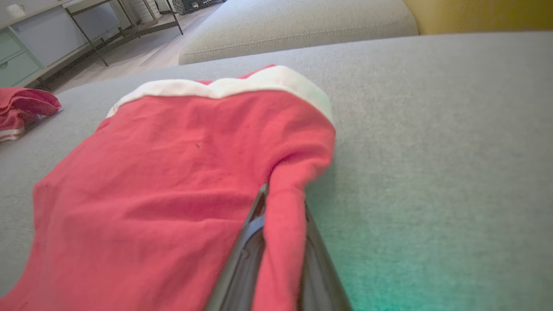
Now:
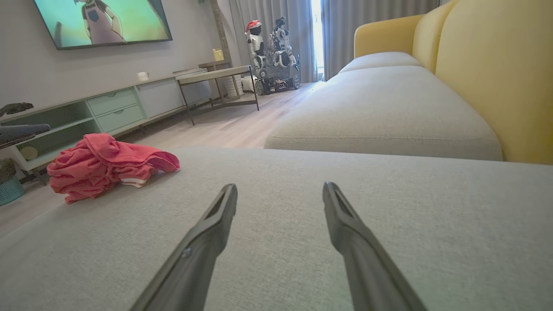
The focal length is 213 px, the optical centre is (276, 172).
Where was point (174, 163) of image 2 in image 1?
[51, 101]
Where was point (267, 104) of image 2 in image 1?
[191, 25]
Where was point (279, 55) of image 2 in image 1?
out of view
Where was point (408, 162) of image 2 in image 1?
[312, 48]
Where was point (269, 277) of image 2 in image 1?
hidden
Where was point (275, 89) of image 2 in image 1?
[199, 4]
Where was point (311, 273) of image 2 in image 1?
hidden
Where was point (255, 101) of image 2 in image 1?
[175, 22]
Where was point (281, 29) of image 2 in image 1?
out of view
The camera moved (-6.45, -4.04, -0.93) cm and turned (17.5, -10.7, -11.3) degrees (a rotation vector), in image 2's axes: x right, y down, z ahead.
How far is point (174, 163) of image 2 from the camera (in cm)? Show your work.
In image 1: (51, 101)
Lens distortion: too large to triangulate
Estimated depth ≈ 38.2 cm
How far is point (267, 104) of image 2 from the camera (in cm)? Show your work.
In image 1: (191, 25)
Lens distortion: small
Corrected for the turn = (191, 25) rotated by (-17.5, 10.7, 11.3) degrees = (262, 103)
Shift in x = 262 - 267 = -5 px, too small to triangulate
Estimated depth ≈ 258.1 cm
